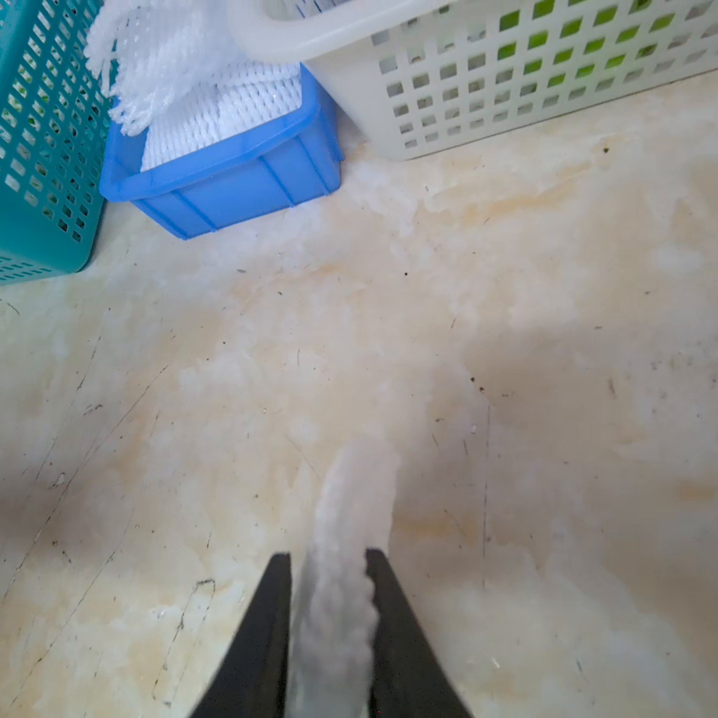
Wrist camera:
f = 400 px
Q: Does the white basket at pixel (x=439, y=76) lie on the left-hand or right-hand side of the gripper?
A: right
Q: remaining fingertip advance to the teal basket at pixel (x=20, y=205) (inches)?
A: 7.7
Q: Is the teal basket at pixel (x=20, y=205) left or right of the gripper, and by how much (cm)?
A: 18.5 to the left
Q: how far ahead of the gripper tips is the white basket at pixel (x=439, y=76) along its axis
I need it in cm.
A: 13.0
